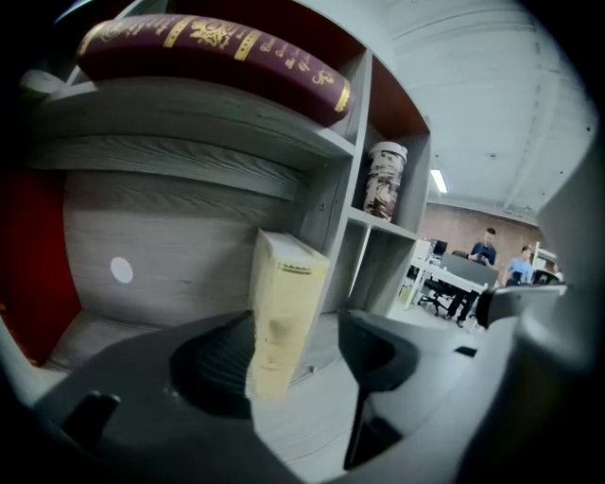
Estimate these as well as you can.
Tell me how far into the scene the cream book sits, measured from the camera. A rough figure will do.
0.12m
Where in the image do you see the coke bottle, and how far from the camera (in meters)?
I don't see any coke bottle in this image.
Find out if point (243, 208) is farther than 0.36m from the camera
nope
